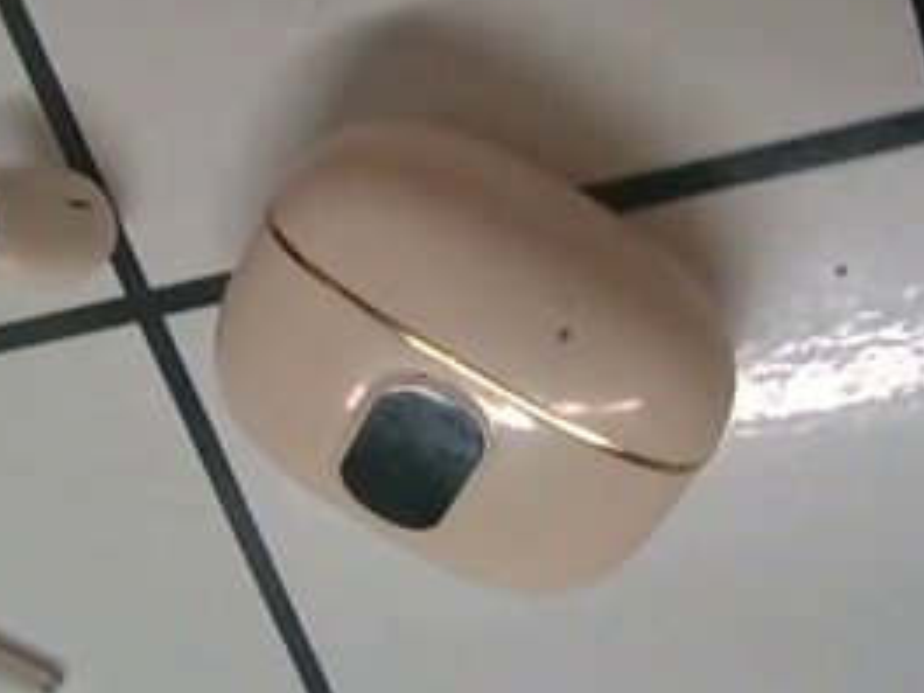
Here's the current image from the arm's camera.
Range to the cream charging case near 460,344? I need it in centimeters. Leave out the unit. 13.8
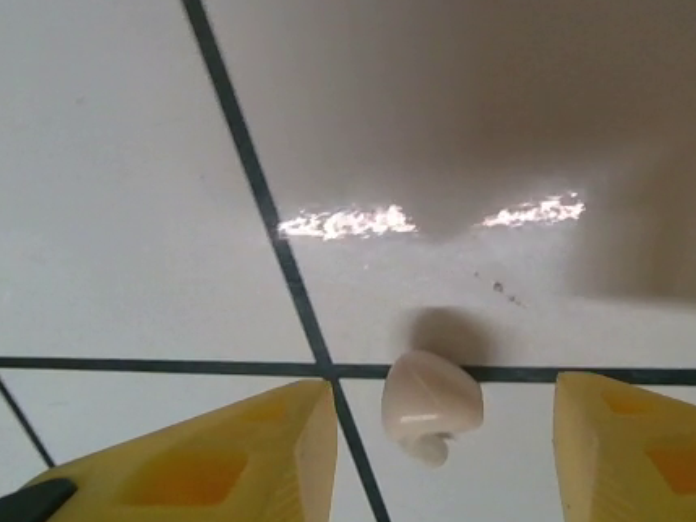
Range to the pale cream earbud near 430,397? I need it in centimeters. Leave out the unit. 11.1
